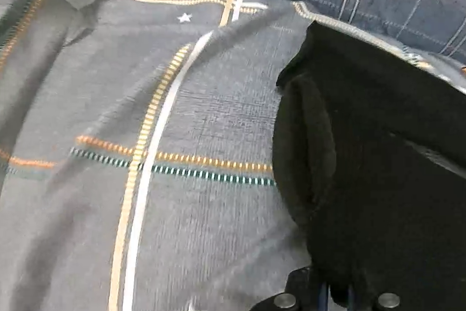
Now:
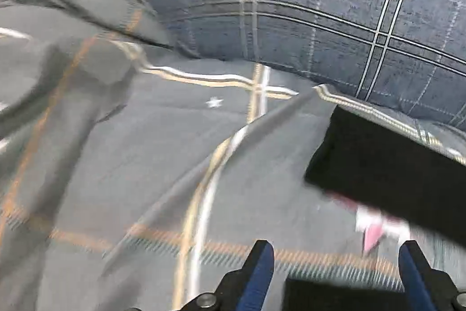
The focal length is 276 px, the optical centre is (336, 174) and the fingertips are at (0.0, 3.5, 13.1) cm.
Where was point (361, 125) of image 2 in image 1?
[341, 40]
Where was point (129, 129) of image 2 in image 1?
[95, 49]
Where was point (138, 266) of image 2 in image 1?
[84, 180]
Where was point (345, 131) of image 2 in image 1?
[323, 43]
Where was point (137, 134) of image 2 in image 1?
[101, 52]
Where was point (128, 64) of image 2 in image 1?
out of view
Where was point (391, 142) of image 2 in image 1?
[374, 58]
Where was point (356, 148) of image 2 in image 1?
[334, 60]
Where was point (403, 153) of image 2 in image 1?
[387, 69]
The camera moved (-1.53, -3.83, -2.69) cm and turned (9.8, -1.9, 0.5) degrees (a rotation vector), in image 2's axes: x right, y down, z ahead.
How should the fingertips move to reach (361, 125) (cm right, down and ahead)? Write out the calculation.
In image 1: (341, 40)
Lens distortion: too large to triangulate
Depth by eye ~ 27.9 cm
Right of the camera = (x - centre x) * depth / focal length = (361 - 336) * 27.9 / 276 = 2.5 cm
Down from the camera = (y - centre y) * depth / focal length = (125 - 174) * 27.9 / 276 = -5.0 cm
Offset = (right, down, depth) - fingertips = (2.5, -5.0, 27.9) - (0.0, 3.5, 13.1) = (2.5, -8.5, 14.8) cm
Between the fingers? no
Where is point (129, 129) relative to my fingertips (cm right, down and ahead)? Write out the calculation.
In image 1: (95, 49)
Lens distortion: too large to triangulate
Depth by eye ~ 20.9 cm
Right of the camera ~ -19.9 cm
Down from the camera ~ -4.3 cm
Offset = (right, down, depth) - fingertips = (-19.9, -4.3, 20.9) - (0.0, 3.5, 13.1) = (-19.9, -7.8, 7.8) cm
Between the fingers? no
